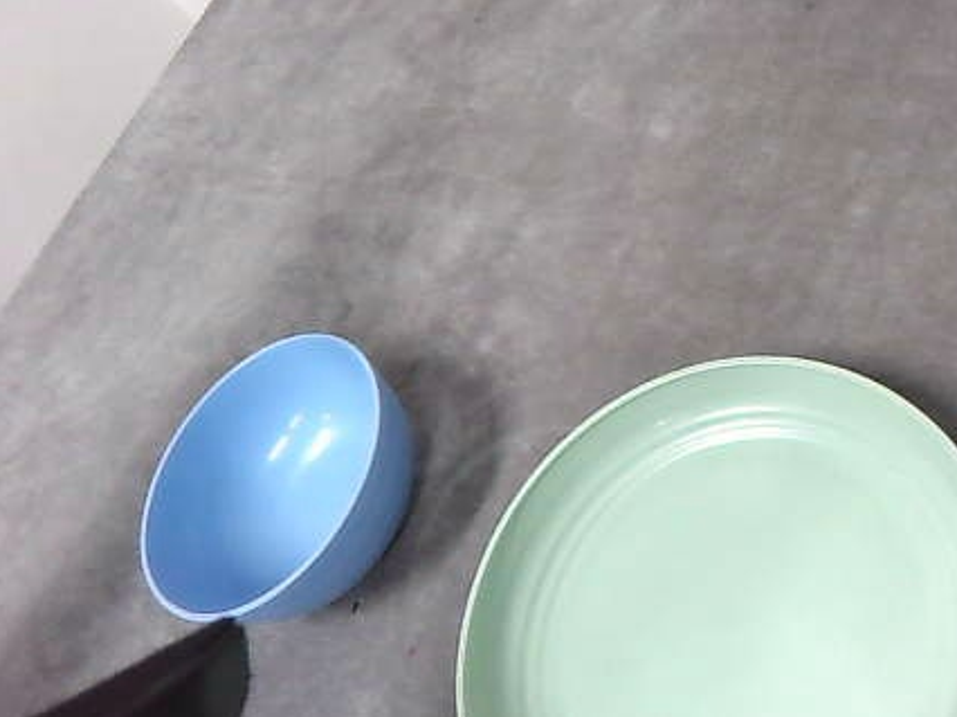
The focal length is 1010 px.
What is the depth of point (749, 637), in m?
0.351
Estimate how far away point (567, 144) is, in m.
0.535
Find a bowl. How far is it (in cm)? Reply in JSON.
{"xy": [275, 482], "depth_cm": 50.4}
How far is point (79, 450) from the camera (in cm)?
62.7
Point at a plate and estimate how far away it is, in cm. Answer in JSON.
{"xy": [735, 643], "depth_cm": 35.2}
